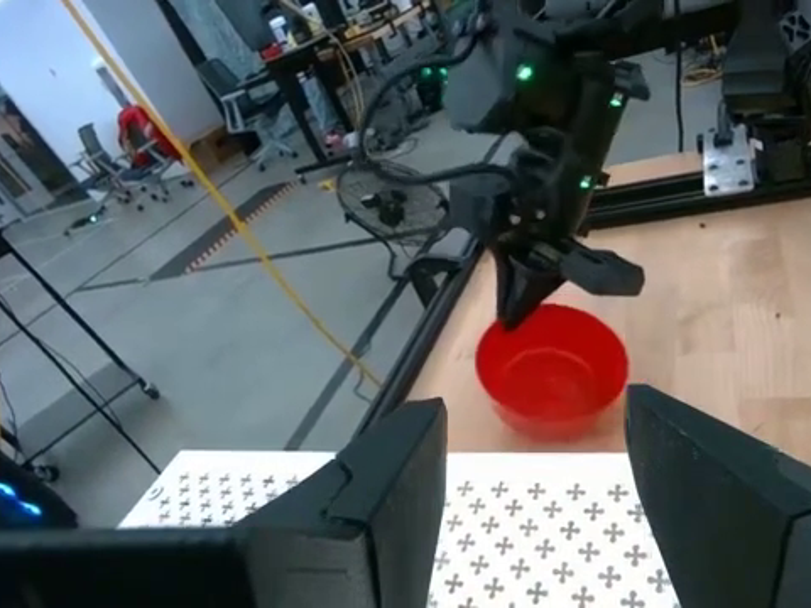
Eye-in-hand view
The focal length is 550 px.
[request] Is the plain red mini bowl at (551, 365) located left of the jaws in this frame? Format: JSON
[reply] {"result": false}
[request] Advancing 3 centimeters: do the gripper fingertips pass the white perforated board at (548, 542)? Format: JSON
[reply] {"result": false}
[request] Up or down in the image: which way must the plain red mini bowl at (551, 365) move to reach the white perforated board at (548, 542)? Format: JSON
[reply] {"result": "down"}
